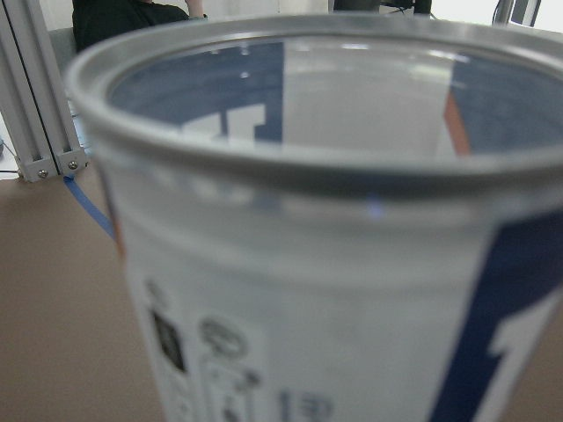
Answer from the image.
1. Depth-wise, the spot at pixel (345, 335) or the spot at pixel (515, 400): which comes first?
The spot at pixel (345, 335)
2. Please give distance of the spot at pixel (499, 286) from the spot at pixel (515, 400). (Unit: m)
Roughly 0.185m
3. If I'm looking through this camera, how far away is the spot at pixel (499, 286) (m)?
Roughly 0.103m
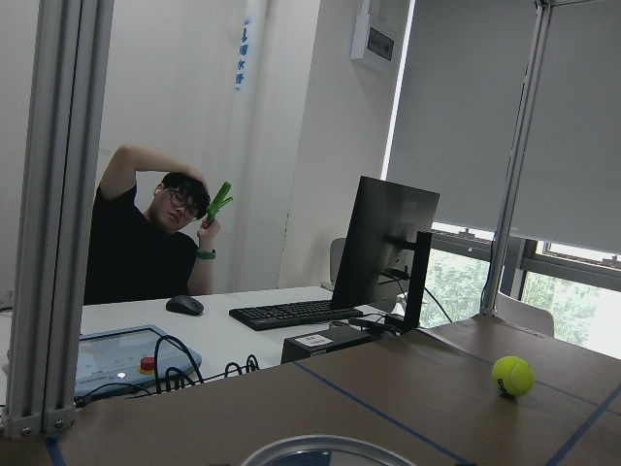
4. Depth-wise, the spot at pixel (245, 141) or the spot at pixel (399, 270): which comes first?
The spot at pixel (399, 270)
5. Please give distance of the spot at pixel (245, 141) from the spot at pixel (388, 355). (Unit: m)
Roughly 1.951m
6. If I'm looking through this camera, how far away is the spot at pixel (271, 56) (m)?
Roughly 2.512m
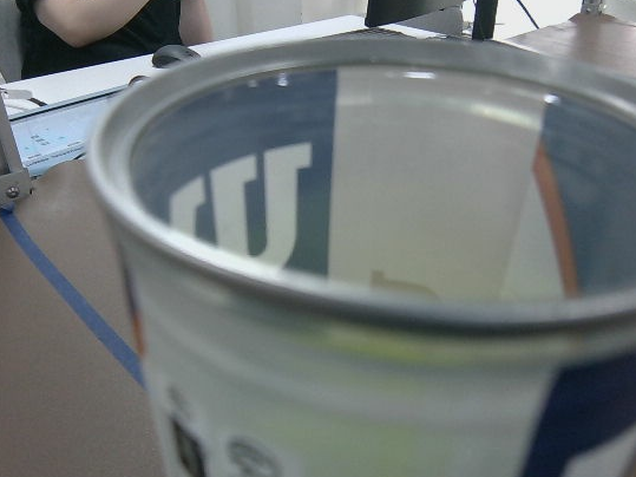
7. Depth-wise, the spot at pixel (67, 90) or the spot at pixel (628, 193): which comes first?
The spot at pixel (628, 193)
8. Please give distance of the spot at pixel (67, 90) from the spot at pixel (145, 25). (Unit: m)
Roughly 0.446m
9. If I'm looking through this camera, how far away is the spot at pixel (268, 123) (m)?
Roughly 0.154m
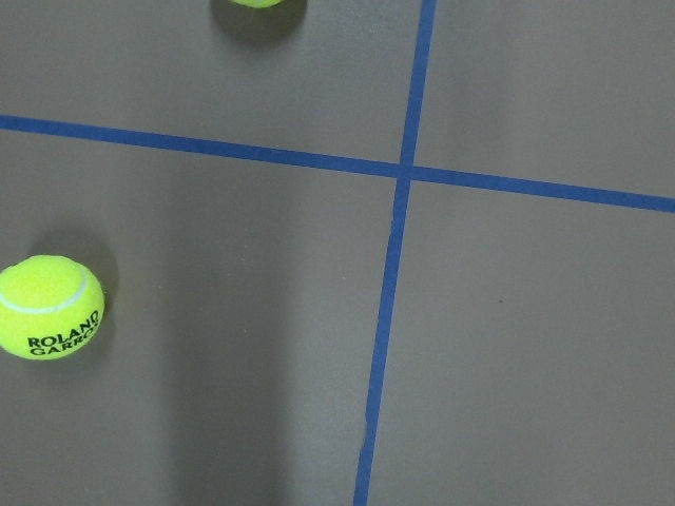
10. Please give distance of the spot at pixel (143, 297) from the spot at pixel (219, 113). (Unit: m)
Roughly 0.145m
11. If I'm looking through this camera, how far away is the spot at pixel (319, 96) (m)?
Roughly 0.348m
